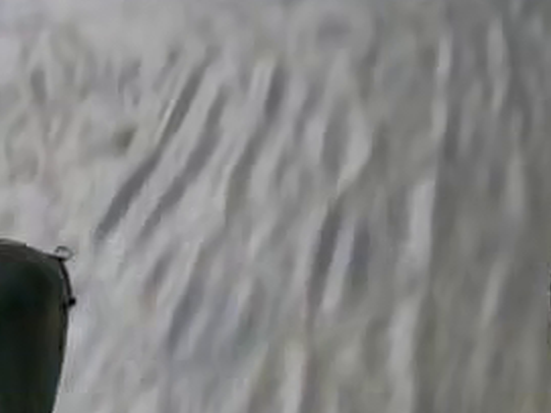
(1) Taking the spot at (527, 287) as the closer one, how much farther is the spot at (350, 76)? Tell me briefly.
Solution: 16.4 centimeters farther.
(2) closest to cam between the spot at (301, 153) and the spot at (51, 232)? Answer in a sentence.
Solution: The spot at (51, 232) is closer to the camera.
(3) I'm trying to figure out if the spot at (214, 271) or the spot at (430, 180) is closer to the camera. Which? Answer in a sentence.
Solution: The spot at (214, 271) is nearer.
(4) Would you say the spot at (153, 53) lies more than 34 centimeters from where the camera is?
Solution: Yes.
